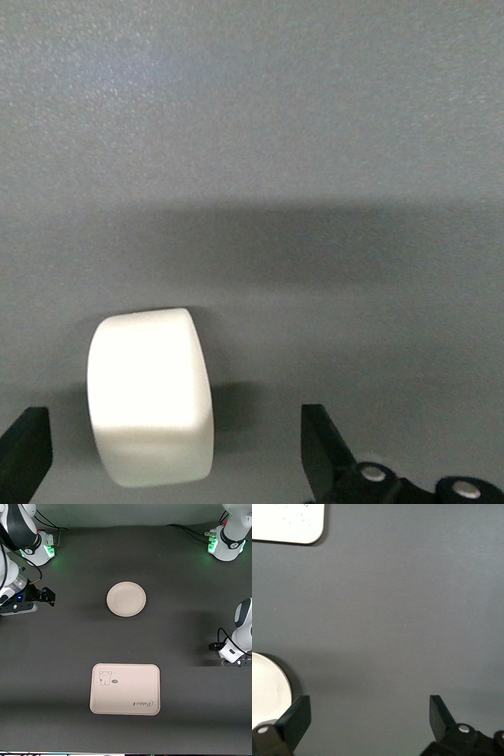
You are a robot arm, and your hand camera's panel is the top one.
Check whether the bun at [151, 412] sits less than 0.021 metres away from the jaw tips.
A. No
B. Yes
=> A.
